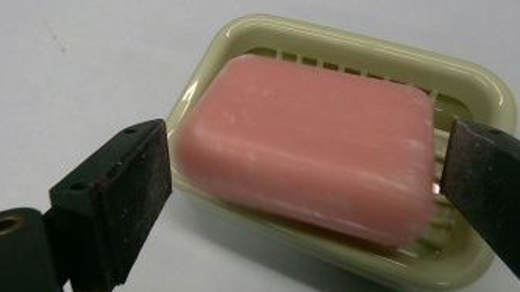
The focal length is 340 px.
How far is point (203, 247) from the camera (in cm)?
14.4
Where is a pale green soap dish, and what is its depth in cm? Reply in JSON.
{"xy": [434, 266], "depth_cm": 10.2}
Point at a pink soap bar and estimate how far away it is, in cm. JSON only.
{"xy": [303, 141], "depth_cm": 10.9}
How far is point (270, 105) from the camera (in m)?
0.116
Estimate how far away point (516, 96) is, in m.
0.155
